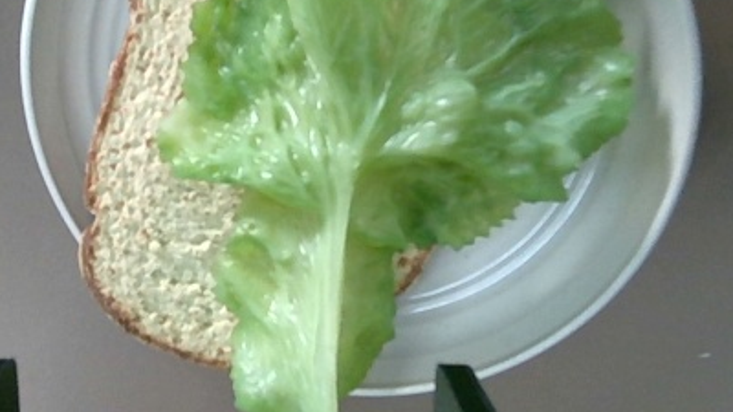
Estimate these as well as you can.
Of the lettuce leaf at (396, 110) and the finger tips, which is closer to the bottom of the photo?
The finger tips are closer to the bottom edge than the lettuce leaf at (396, 110).

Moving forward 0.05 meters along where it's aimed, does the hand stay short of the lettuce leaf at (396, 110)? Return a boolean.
False

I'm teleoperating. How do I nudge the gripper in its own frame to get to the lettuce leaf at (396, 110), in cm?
The gripper should go 4 centimeters right, 6 centimeters up and 3 centimeters forward.

